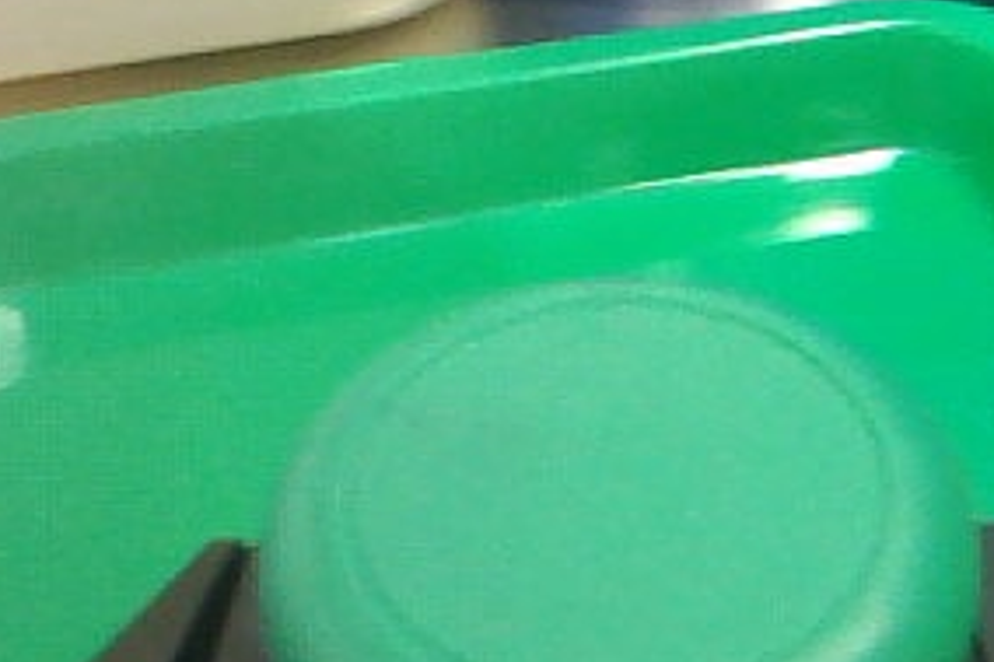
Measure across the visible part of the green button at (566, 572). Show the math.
Real size ~ 3.5 cm
Opposite edges: (264, 572), (974, 572)
Apparent size = 974 - 264 = 710 px
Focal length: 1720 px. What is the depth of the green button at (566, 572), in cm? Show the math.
Distance from the camera = focal length * real size / apparent size = 1720 * 3.5 / 710 = 8.5 cm
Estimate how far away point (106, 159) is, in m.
0.35
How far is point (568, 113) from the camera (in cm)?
37.7
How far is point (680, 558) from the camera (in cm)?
8.3
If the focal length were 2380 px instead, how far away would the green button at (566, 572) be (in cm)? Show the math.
Distance from the camera = focal length * real size / apparent size = 2380 * 3.5 / 710 = 11.7 cm
